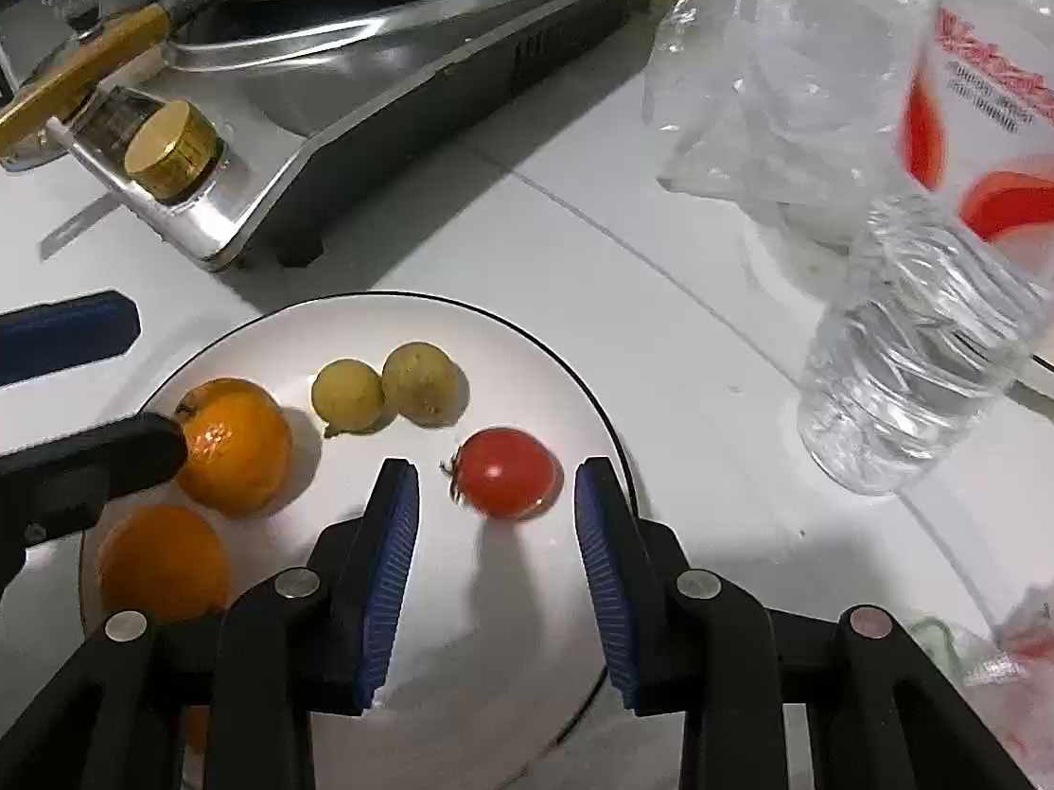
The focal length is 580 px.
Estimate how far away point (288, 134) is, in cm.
20.8
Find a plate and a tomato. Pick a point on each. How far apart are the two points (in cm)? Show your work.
Plate: at (580, 403), depth: about 17.0 cm
Tomato: at (506, 471), depth: about 16.0 cm
Gap across the image: about 2.8 cm
Depth gap = 17.0 - 16.0 = 1.0 cm
Distance = sqrt(gap across the image^2 + depth gap^2) = sqrt(2.8^2 + 1.0^2) = 3.0 cm
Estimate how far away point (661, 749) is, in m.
0.12
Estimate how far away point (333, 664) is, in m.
0.07
